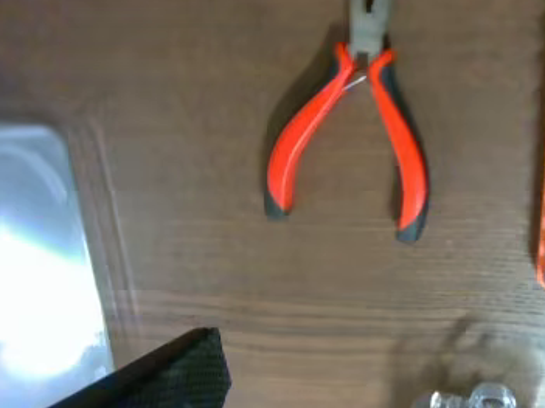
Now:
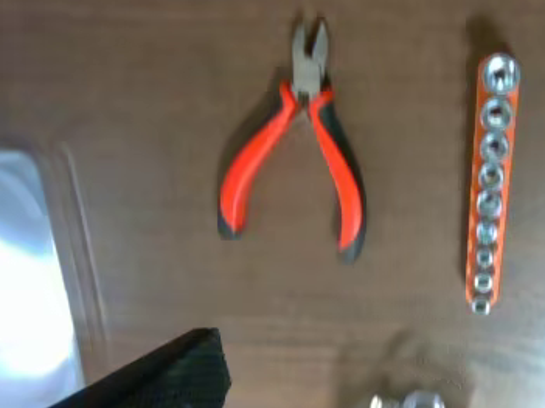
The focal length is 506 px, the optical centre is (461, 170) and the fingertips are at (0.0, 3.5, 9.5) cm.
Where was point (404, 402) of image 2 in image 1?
[470, 396]
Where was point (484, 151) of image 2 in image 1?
out of view
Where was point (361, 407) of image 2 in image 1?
[421, 401]
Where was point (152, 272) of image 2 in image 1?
[190, 257]
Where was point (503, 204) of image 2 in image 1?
out of view
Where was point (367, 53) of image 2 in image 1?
[431, 8]
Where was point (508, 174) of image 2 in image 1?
out of view
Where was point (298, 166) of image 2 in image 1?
[354, 137]
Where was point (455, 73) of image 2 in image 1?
[531, 29]
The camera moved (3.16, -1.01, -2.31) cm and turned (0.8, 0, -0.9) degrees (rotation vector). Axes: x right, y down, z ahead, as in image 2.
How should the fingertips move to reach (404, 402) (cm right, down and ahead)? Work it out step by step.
Match in image 1: (470, 396)
Lens distortion: small
With the camera's turn undone = (470, 396) rotated by (-0.8, 0, 0.9) degrees = (466, 405)
Shift in x = 466 - 404 = 62 px
Pixels from centre = 466 - 461 = 5 px
Depth = (focal length × move right - pixels from centre × move ahead) / shift = (506 × 3.16 - 5 × (-2.31)) / 62 = (1598.96 - (-11.55)) / 62 = 1610.51 / 62 = 26.0 cm
Right of the camera = (x - centre x) × depth / focal length = (404 - 461) × 26.0 / 506 = -2.9 cm
Down from the camera = (y - centre y) × depth / focal length = (402 - 170) × 26.0 / 506 = 11.9 cm
Offset = (right, down, depth) - fingertips = (-2.9, 11.9, 26.0) - (0.0, 3.5, 9.5) = (-2.9, 8.4, 16.5) cm
Between the fingers? no
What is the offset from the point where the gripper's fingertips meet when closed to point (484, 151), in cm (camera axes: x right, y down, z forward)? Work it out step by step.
Match in image 1: out of view, so can't triangulate
Depth ≈ 21.8 cm
Right of the camera = (x - centre x) × depth / focal length = (484 - 461) × 21.8 / 506 = 1.0 cm
Down from the camera = (y - centre y) × depth / focal length = (151 - 170) × 21.8 / 506 = -0.8 cm
Offset = (right, down, depth) - fingertips = (1.0, -0.8, 21.8) - (0.0, 3.5, 9.5) = (1.0, -4.3, 12.3) cm
Between the fingers? no
